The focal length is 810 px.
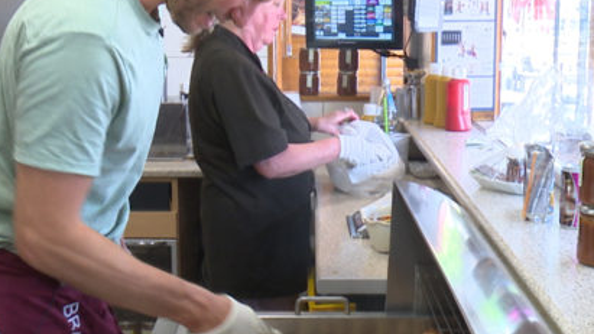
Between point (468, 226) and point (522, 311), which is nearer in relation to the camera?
point (522, 311)

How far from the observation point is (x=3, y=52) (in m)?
1.34

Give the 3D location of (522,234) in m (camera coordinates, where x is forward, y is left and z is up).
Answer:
(1.42, -0.39, -0.12)

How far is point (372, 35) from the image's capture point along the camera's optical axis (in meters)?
3.53

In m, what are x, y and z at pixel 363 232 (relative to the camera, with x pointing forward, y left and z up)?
(2.47, -0.20, -0.20)

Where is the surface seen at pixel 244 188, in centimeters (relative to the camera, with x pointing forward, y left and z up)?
(244, 16, -6)

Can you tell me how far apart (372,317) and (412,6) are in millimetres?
1919

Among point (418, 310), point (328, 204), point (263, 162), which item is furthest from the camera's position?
point (328, 204)

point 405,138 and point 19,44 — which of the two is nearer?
point 19,44

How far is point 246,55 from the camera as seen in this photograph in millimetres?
2405

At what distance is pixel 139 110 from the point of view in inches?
53.3

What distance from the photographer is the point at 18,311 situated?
4.84 ft

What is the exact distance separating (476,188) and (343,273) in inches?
16.2

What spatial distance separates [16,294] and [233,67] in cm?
102

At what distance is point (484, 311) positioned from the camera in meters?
1.07

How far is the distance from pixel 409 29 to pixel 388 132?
678 millimetres

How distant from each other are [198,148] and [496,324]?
62.5 inches

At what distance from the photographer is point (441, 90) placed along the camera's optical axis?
316 cm

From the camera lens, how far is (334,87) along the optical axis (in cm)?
410

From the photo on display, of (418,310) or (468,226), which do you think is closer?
(468,226)

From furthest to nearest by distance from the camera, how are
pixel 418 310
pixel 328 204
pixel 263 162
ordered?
pixel 328 204 → pixel 263 162 → pixel 418 310

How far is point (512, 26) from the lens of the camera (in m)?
3.85

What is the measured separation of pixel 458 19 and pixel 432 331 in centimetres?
200
